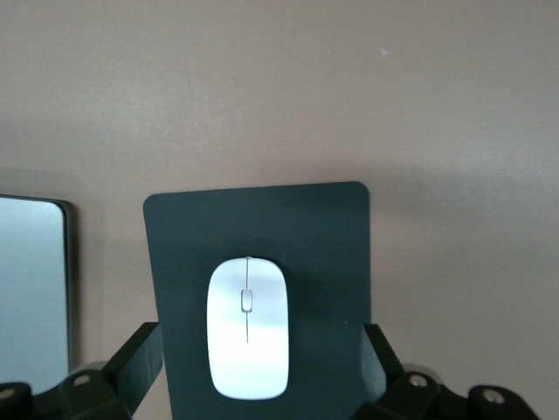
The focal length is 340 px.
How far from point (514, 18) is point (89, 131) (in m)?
0.299

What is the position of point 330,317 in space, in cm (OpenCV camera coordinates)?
(3.7, 7.9, 26.0)

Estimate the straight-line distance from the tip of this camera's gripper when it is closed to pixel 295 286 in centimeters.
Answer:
9.5

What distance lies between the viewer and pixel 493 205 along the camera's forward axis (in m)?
0.245

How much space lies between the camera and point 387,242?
25.1 cm

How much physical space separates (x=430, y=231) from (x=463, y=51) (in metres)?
0.125

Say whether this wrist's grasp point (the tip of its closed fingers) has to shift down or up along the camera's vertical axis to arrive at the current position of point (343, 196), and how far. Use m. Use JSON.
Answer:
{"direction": "up", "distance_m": 0.075}

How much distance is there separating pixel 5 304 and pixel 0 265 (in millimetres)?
30

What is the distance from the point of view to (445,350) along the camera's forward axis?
0.265 meters

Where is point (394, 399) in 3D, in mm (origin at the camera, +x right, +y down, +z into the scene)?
(31, 52, 94)

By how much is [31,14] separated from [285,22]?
0.553ft

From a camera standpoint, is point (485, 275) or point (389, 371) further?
point (485, 275)

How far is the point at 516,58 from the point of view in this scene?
227mm

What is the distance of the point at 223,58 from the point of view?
22.8cm

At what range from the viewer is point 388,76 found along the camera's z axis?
0.754 feet

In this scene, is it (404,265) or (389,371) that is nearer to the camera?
(389,371)

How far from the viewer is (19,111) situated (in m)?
0.235

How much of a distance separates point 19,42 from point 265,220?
0.205 meters

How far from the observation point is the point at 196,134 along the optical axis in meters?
0.237

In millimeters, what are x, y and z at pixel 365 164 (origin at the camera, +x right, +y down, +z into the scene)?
(59, -35, 240)

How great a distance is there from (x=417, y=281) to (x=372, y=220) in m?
0.059

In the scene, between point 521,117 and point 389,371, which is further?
point 521,117

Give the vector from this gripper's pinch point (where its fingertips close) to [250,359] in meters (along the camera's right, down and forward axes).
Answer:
(-0.013, 0.044, 0.082)

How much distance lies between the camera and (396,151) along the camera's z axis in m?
0.239

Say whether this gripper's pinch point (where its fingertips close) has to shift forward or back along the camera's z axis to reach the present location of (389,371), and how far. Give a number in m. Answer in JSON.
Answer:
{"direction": "back", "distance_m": 0.050}
